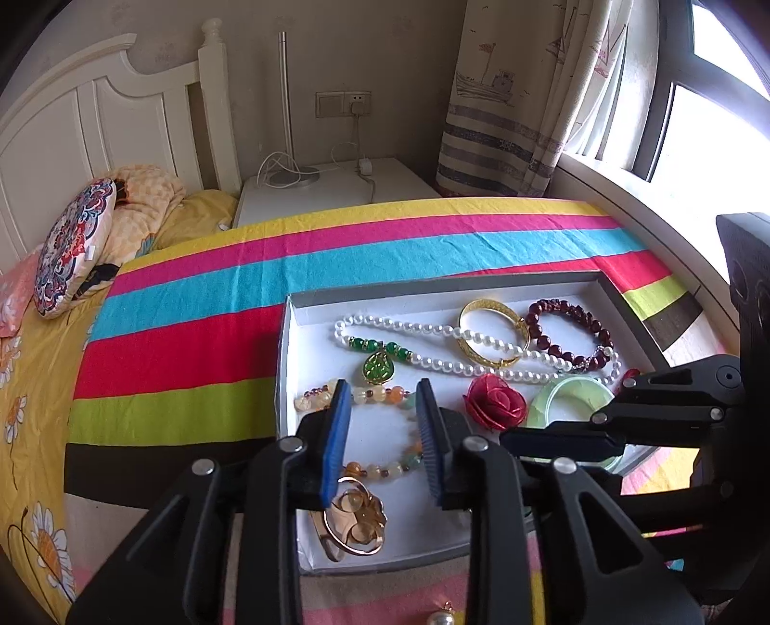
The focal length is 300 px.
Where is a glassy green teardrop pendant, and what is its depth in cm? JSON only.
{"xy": [378, 368], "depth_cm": 18.4}
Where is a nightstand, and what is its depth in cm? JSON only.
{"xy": [338, 187], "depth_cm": 72.0}
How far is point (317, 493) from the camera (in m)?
0.067
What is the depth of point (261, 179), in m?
0.763
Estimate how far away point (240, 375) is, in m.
0.184
